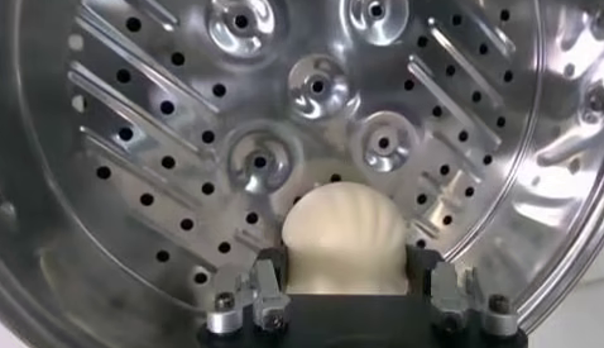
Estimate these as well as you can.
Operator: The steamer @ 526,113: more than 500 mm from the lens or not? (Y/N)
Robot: N.
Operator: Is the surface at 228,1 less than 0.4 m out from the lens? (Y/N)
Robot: Y.
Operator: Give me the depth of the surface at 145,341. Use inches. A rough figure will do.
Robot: Looks like 8 in.
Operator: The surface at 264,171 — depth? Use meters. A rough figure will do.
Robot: It's roughly 0.23 m from the lens.
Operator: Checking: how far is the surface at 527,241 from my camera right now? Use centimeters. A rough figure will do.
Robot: 22 cm or so.
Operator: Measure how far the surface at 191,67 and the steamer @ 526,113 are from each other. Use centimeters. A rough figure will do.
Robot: The distance is about 20 cm.
